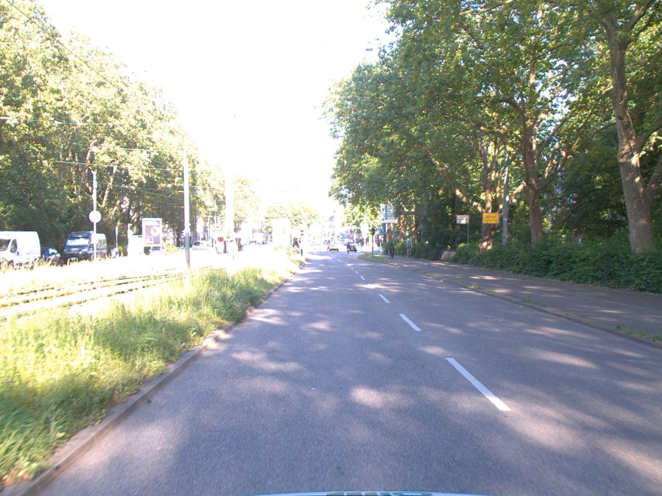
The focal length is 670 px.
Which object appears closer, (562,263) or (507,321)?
(507,321)

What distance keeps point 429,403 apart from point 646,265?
16.4m

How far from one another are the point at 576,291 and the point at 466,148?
30.8 metres

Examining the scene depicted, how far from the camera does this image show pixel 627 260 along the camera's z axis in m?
21.9

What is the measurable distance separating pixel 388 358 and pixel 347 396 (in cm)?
240

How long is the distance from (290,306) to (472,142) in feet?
103

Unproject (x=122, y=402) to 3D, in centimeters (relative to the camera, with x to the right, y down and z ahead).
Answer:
(-188, 133, 605)

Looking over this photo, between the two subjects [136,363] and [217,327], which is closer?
[136,363]

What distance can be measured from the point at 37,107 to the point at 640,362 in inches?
1491

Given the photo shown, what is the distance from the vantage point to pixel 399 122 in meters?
30.8

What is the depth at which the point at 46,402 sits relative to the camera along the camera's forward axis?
519 cm

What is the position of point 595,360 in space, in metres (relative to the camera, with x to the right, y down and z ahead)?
(3.69, 1.50, 9.26)

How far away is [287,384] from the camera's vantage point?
7.28 metres

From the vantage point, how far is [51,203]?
2391 inches

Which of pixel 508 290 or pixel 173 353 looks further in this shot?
pixel 508 290

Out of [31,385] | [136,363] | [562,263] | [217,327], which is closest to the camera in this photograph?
[31,385]

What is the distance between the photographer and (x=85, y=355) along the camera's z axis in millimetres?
6218

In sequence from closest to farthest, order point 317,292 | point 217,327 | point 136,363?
1. point 136,363
2. point 217,327
3. point 317,292

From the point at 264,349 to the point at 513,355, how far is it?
3558mm

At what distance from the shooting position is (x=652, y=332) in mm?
11397

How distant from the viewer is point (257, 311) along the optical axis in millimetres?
15264

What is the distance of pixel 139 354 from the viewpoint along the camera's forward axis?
23.6 feet

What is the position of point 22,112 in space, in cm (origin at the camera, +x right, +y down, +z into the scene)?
(-1464, -612, 3192)
